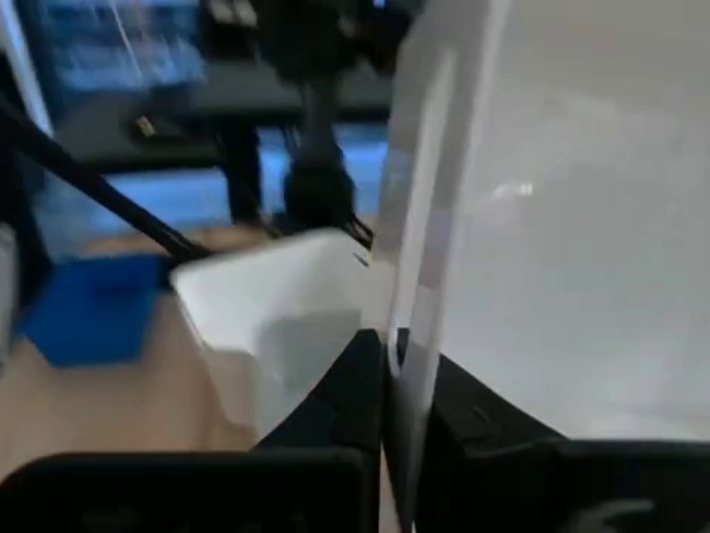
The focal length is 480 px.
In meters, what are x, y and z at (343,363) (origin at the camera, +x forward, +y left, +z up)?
(0.086, 0.002, -0.017)

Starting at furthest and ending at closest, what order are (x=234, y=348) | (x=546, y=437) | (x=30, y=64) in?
(x=30, y=64) → (x=234, y=348) → (x=546, y=437)

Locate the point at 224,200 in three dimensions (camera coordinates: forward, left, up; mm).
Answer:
(968, 266, 134)

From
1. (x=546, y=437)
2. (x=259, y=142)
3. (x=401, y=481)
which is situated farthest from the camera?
(x=259, y=142)

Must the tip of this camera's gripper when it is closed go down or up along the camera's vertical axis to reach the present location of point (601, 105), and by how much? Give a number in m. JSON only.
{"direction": "up", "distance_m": 0.074}

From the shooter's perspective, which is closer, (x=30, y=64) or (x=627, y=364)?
(x=627, y=364)

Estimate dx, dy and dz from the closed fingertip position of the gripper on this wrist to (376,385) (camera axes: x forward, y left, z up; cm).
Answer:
(-3.3, 0.4, -0.1)

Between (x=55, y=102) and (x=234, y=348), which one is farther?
(x=55, y=102)

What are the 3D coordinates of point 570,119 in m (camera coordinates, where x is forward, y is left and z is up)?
(0.168, -0.074, 0.051)

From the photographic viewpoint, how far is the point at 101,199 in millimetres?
543

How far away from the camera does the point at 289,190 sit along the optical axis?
0.583 metres

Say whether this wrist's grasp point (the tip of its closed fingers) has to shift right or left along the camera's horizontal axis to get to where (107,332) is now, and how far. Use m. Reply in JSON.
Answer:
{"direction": "left", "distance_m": 0.259}

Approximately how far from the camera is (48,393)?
459 mm

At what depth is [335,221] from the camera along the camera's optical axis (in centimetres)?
60.8

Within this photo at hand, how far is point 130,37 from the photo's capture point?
303.7cm

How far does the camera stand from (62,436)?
41.8 cm

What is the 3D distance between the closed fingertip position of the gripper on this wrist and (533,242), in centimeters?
8.3

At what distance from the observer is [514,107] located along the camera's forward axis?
165 mm

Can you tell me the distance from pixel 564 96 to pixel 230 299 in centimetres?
35.3

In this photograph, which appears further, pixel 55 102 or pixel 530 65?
pixel 55 102

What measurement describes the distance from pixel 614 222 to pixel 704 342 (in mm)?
58

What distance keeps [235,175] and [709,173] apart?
86.6 cm

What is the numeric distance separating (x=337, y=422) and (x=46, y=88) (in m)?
3.700

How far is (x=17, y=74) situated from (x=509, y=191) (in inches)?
140.37

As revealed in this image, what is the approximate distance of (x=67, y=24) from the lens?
116.12 inches

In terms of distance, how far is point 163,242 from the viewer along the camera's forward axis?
0.585 metres

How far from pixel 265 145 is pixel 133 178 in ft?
0.850
